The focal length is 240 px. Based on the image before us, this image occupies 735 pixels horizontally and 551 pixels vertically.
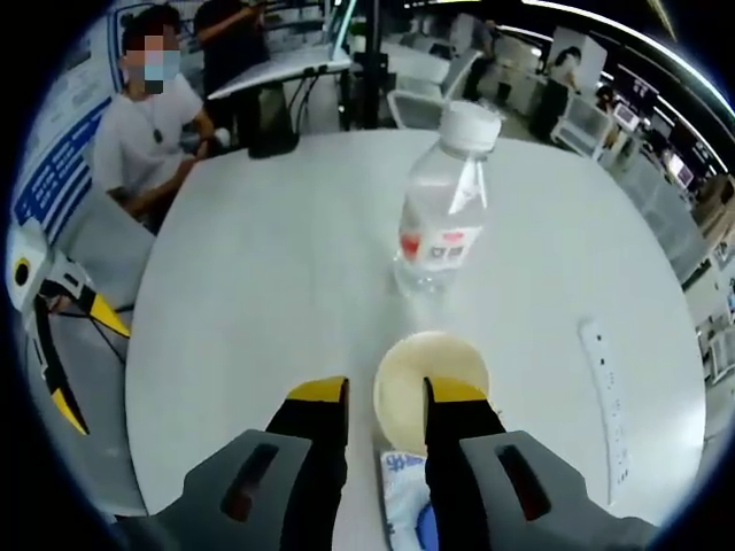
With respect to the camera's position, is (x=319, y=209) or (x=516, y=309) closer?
(x=516, y=309)

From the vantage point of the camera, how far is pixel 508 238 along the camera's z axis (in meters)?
0.289

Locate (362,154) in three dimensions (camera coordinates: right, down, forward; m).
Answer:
(-0.031, -0.187, 0.375)

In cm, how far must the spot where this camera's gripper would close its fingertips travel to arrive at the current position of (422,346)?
1.8

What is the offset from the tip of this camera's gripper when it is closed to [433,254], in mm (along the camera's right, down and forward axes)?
(24, -64, 35)

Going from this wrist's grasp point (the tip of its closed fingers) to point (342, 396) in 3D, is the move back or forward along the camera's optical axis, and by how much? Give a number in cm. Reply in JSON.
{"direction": "back", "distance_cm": 4.2}

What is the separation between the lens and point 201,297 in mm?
217

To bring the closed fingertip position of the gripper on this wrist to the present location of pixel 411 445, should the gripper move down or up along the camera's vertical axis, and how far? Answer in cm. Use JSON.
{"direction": "down", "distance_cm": 3.9}

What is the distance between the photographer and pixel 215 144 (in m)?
0.715

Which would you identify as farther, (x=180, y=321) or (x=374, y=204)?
(x=374, y=204)

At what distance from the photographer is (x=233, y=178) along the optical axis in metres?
0.335

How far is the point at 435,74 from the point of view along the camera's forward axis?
1.328 m

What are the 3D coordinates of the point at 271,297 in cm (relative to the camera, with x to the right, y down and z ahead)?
(-11.0, 3.1, 22.6)

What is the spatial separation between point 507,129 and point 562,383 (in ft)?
10.479

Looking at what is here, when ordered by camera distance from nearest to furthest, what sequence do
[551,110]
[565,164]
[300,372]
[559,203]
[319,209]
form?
[300,372] → [319,209] → [559,203] → [565,164] → [551,110]

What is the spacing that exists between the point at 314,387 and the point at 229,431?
0.510ft

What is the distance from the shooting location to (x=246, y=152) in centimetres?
38.4

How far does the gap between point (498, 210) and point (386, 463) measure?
335 mm

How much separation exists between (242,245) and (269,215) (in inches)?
2.13

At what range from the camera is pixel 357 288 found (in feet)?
0.779

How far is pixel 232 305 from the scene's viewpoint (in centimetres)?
21.7

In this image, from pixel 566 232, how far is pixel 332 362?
387 millimetres

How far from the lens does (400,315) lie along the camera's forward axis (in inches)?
8.84

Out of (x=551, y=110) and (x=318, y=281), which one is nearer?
(x=318, y=281)

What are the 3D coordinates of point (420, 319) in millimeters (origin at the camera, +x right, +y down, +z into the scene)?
(37, 50, 223)

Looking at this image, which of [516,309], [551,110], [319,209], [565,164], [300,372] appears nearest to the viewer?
[300,372]

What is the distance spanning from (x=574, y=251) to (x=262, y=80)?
585mm
